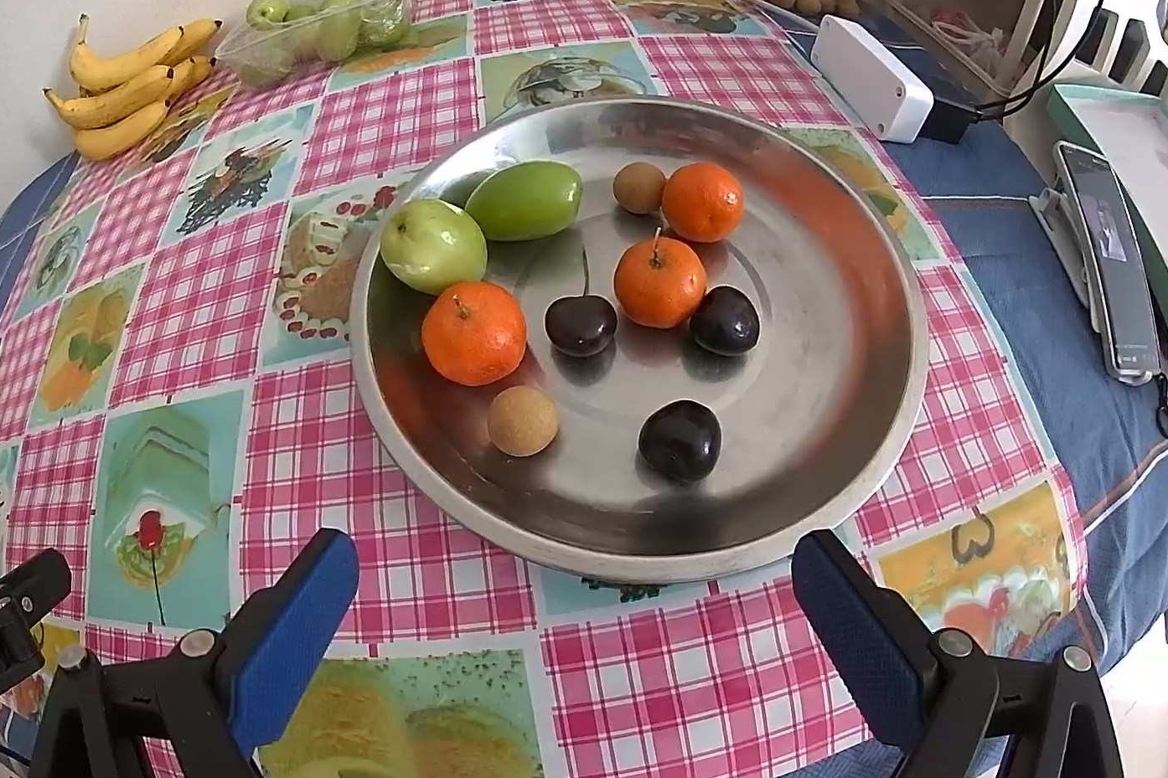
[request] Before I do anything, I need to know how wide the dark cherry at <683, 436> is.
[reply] 0.028 meters.
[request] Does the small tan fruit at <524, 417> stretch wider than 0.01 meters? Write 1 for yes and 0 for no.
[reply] 1
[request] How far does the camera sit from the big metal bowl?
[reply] 0.190 meters.
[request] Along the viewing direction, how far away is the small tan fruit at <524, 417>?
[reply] 0.177 meters.
